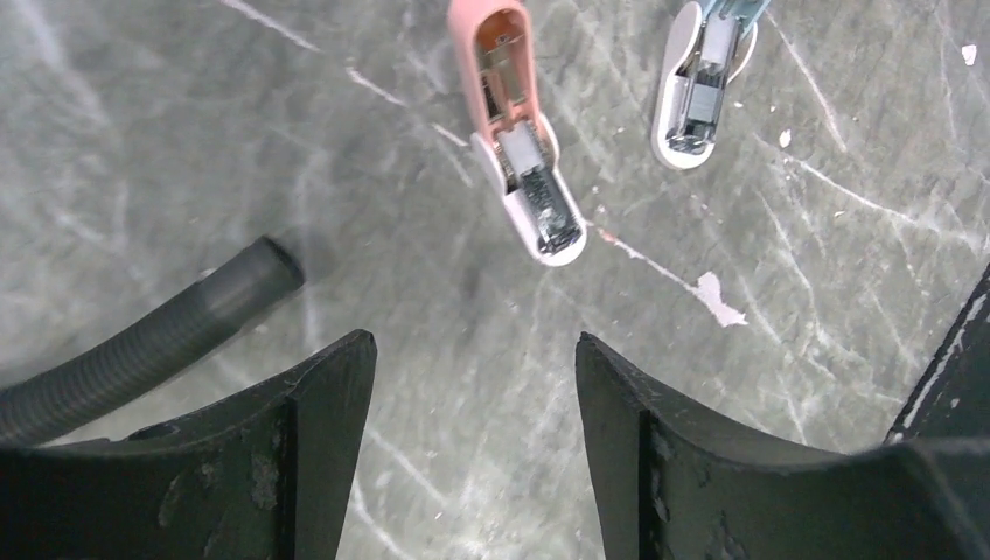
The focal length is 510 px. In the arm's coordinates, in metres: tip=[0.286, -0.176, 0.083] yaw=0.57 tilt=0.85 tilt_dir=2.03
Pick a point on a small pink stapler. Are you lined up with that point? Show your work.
Small pink stapler: at (514, 139)
Where the gripper would land, going straight down: (459, 315)
Error right in the picture: about 0.020 m
Error up in the picture: about 0.072 m
Picture right, in the arm's axes = (cos(yaw), sin(yaw)) = (cos(0.57), sin(0.57)) = (0.842, 0.540)
Picture up, in the arm's axes = (-sin(yaw), cos(yaw)) = (-0.540, 0.842)
Move = error right * picture right + error up * picture up = 0.020 * (0.842, 0.540) + 0.072 * (-0.540, 0.842) = (-0.022, 0.071) m
New position = tip + move = (0.286, -0.176) + (-0.022, 0.071) = (0.264, -0.105) m
Distance to move = sqrt((-0.022)^2 + 0.071^2) = 0.074 m
Lined up (within 0.02 m)? 0.074 >= 0.02, so no
